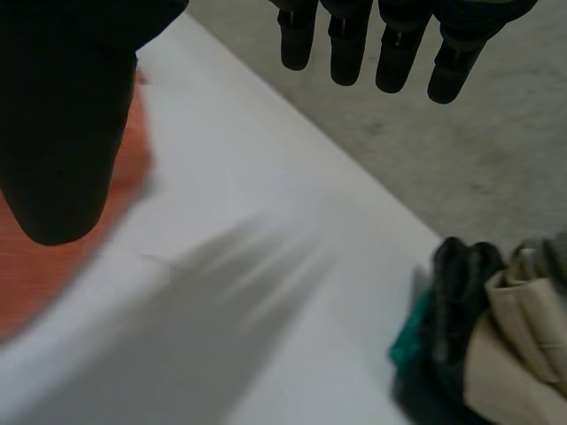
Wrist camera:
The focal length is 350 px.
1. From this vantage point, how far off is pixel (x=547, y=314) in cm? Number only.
21.2
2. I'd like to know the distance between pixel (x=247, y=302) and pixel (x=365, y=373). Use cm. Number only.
11.1
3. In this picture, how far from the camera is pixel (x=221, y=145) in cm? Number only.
40.6
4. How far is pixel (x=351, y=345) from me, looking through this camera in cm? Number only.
28.9
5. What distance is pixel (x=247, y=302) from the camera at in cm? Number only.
26.1
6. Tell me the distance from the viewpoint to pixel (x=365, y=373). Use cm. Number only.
27.6
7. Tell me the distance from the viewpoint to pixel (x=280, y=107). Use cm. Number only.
64.8
